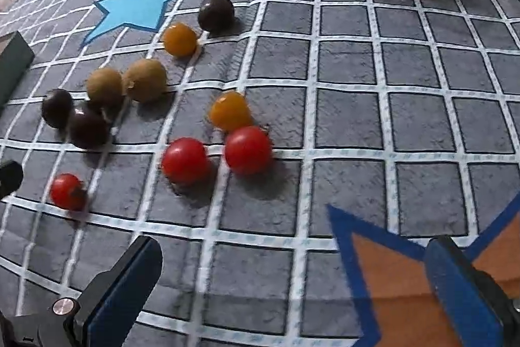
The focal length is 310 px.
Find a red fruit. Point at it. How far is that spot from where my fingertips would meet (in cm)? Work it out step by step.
Where the fingertips would meet: at (295, 236), depth ≈ 12.9 cm
Red fruit: at (247, 152), depth ≈ 13.4 cm
Forward = object depth - fingertip depth = 13.4 - 12.9 = 0.5 cm
Right of the fingertips ≈ -2.0 cm
Down from the fingertips ≈ -3.5 cm
Straight-line distance = √(forward² + right² + down²) = √(0.5² + (-2.0)² + (-3.5)²) = 4.1 cm
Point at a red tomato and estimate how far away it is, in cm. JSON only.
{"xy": [69, 193], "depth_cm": 13.2}
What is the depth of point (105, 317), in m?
0.07
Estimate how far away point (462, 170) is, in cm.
13.8
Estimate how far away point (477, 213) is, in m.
0.13
